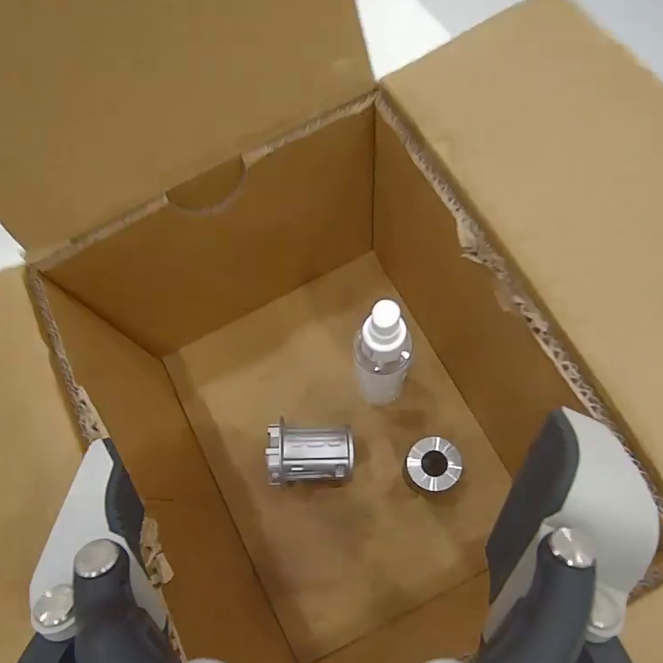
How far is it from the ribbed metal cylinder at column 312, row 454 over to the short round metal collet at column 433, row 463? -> ~8.9 cm
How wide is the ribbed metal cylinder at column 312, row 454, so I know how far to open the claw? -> ~3.9 cm
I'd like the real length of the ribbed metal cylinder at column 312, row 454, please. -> ~6.4 cm
